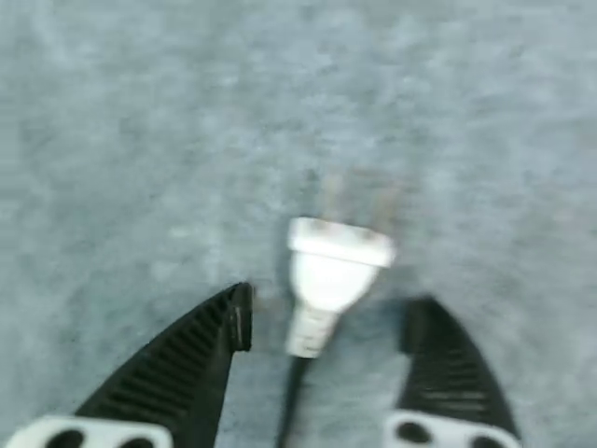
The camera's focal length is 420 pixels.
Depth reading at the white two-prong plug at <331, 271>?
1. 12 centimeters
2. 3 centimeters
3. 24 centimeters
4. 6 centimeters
1.
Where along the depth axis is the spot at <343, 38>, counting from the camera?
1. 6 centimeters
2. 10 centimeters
2.
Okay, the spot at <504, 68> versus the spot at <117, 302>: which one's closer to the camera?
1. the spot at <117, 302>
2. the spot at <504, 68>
2.
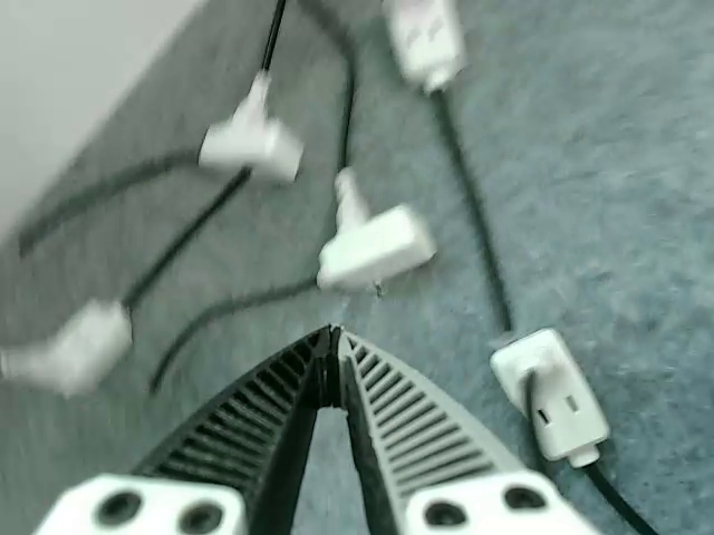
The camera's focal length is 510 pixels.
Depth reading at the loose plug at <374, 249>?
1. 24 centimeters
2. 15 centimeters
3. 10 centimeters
1.
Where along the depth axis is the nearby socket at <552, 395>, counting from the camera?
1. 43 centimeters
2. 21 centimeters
2.
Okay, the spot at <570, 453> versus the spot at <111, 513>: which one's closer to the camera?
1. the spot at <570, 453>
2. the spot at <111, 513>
2.
